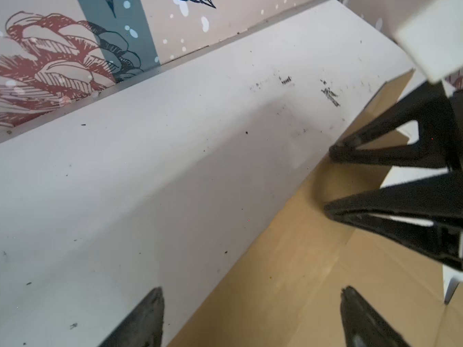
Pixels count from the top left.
What is the full left/right, up/down, forward/back move of the jaws toward the cardboard at pixel (264, 326), in cm? Use a full sentence.
For the jaws to reach the cardboard at pixel (264, 326), they need to travel 0.9 cm to the right, 4.6 cm down and 1.7 cm forward.
